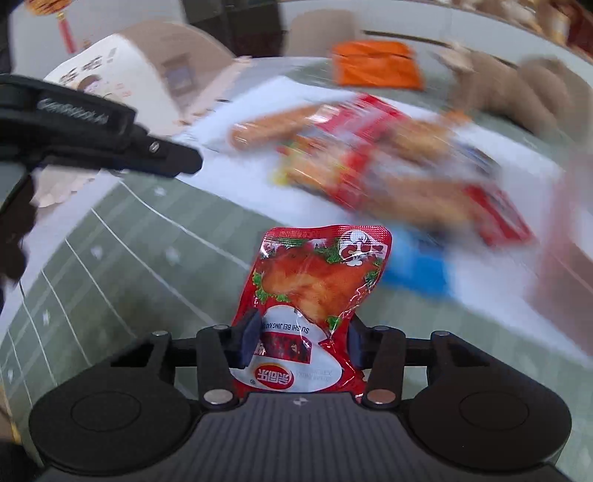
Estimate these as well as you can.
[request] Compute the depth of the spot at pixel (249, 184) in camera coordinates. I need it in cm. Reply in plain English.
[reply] The spot at pixel (249, 184) sits about 27.7 cm away.
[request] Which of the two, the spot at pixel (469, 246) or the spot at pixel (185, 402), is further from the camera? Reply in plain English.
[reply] Probably the spot at pixel (469, 246).
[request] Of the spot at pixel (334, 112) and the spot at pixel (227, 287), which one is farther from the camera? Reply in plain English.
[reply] The spot at pixel (334, 112), by depth.
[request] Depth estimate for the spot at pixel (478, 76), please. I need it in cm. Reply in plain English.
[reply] It's about 28.9 cm away.
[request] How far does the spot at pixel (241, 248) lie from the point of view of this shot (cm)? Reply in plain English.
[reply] Depth: 22.7 cm.
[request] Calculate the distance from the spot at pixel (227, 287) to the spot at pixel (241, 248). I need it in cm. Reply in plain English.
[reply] It comes to 3.8 cm.
